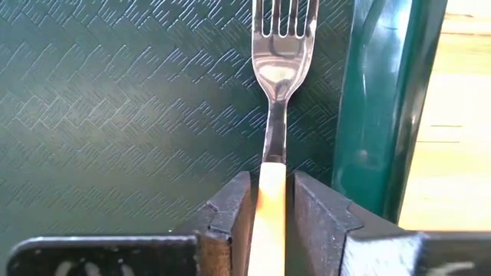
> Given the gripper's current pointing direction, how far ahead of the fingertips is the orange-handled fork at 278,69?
0.006 metres.
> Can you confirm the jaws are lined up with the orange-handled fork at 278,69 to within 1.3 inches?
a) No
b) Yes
a
